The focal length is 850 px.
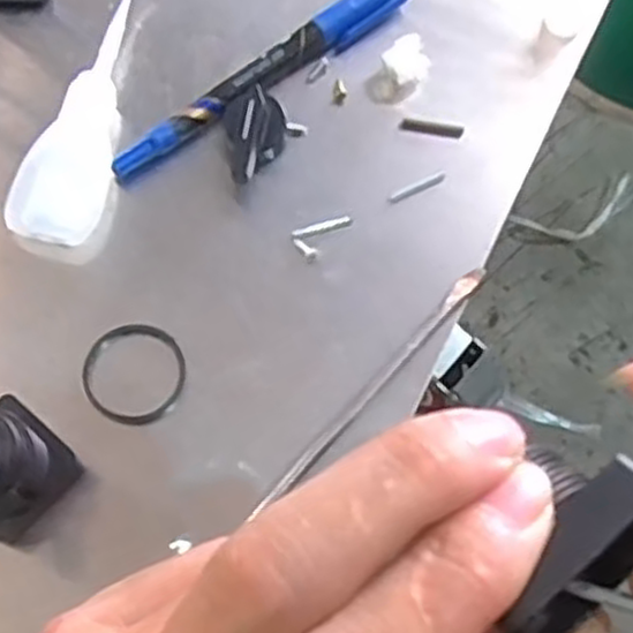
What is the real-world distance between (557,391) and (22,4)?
0.499 m

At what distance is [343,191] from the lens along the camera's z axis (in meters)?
0.318

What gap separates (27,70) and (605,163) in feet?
1.889

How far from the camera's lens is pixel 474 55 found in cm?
34.4

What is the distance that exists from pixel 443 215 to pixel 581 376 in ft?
1.371

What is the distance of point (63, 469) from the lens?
0.260 metres

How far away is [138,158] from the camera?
0.306 m

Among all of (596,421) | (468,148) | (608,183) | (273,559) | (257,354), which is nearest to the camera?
(273,559)

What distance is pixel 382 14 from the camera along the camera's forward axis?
343 mm

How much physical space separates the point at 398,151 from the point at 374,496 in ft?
0.733

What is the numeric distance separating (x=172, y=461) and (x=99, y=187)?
103 mm

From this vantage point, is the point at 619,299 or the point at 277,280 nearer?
the point at 277,280

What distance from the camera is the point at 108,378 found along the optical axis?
0.280 meters

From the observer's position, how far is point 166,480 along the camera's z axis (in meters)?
0.269

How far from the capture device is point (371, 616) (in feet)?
0.389

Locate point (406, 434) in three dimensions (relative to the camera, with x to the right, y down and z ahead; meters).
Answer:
(0.014, 0.018, 0.131)

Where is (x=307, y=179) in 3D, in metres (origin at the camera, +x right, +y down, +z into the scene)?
(-0.004, -0.050, 0.319)

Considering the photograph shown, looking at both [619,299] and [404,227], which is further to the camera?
[619,299]

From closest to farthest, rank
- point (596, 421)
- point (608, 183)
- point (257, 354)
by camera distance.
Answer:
1. point (257, 354)
2. point (596, 421)
3. point (608, 183)

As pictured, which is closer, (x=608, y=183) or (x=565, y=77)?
(x=565, y=77)

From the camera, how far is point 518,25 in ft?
1.134

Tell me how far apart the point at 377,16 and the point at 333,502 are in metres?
0.264

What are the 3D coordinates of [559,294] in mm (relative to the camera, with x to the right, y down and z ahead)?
(200, -17, 719)
